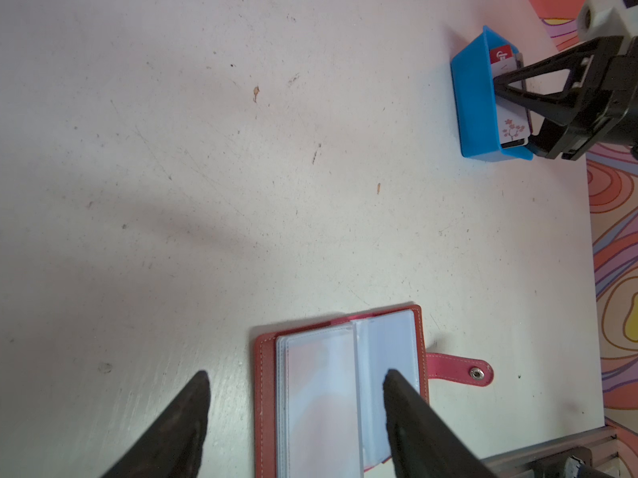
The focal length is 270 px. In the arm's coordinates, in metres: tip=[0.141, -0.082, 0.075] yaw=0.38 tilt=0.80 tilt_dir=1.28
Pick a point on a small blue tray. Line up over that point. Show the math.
Small blue tray: pixel (471, 67)
Where the gripper would land: (229, 344)
Error right in the picture ~ 0.256 m
Error up in the picture ~ 0.247 m
Picture right, in the arm's axes = (cos(yaw), sin(yaw)) = (cos(0.38), sin(0.38)) = (0.929, 0.371)
Picture up, in the arm's axes = (-sin(yaw), cos(yaw)) = (-0.371, 0.929)
Move = error right * picture right + error up * picture up = 0.256 * (0.929, 0.371) + 0.247 * (-0.371, 0.929) = (0.146, 0.324) m
New position = tip + move = (0.141, -0.082) + (0.146, 0.324) = (0.287, 0.242) m
Distance to move = sqrt(0.146**2 + 0.324**2) = 0.355 m
Lined up before moving (within 0.02 m)? 0.355 >= 0.02, so no
